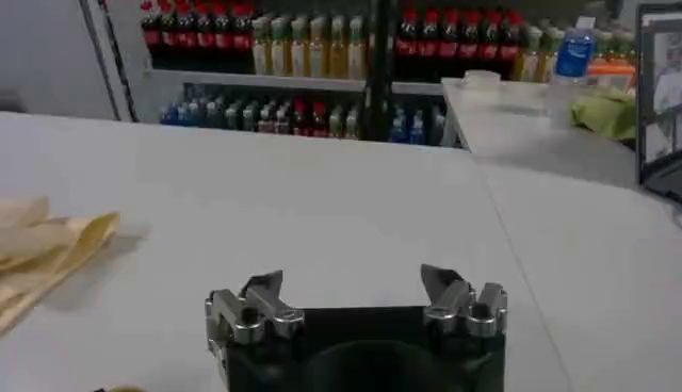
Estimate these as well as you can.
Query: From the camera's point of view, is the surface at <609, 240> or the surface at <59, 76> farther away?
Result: The surface at <59, 76>.
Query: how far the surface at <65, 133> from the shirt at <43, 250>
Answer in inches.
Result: 15.3 inches.
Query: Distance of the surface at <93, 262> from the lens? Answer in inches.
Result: 14.0 inches.
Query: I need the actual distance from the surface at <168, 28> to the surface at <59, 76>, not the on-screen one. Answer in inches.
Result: 51.2 inches.
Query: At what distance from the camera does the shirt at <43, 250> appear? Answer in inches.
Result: 14.3 inches.
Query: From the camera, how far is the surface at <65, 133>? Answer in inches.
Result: 25.3 inches.
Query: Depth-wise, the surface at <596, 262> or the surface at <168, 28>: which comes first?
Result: The surface at <596, 262>.
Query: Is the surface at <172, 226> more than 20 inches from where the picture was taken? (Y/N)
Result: N.
